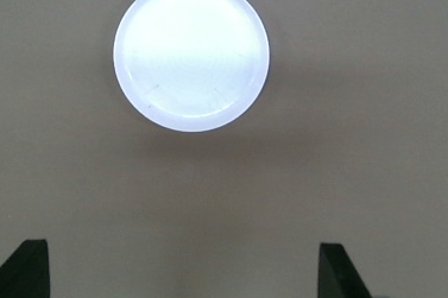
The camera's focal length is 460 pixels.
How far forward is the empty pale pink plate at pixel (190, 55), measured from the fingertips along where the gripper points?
Roughly 15.6 in.
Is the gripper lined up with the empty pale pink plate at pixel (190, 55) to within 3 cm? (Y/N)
N
